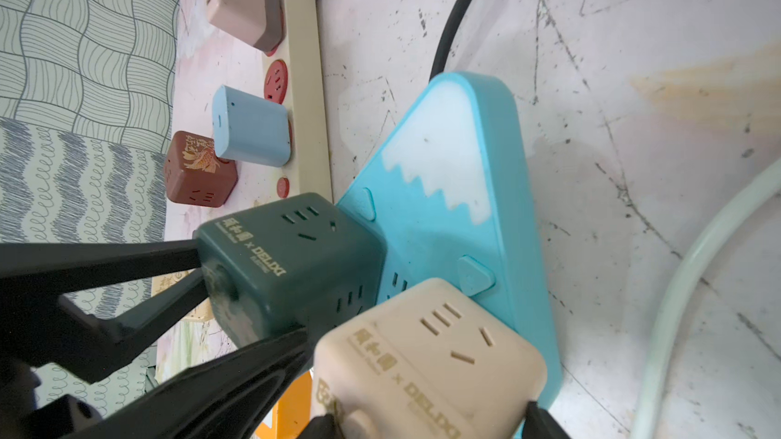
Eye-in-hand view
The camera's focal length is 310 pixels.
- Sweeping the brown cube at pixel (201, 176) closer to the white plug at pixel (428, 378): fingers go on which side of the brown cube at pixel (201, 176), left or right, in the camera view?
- Left
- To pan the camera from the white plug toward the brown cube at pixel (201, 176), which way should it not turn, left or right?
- Right
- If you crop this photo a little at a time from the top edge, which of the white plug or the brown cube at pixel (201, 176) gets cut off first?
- The brown cube
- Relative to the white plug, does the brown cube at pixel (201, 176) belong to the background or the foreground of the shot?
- The background
